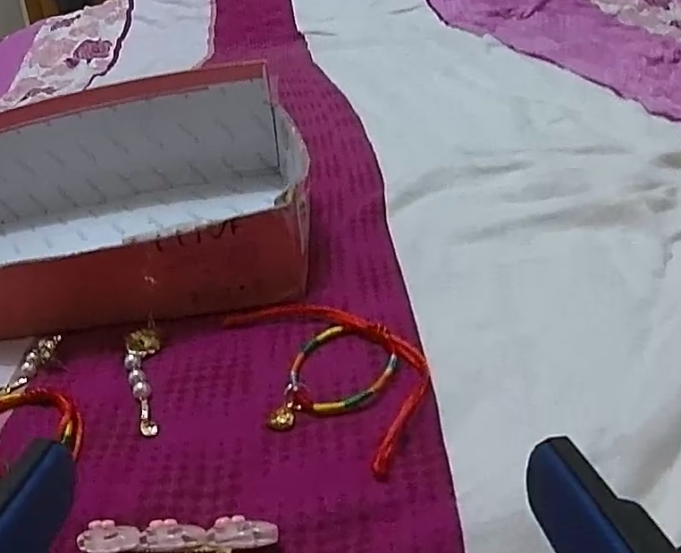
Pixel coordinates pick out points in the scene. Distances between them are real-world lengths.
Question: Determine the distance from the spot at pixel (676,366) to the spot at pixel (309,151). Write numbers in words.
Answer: thirty-one centimetres

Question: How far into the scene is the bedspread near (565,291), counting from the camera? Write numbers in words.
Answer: twenty-three centimetres

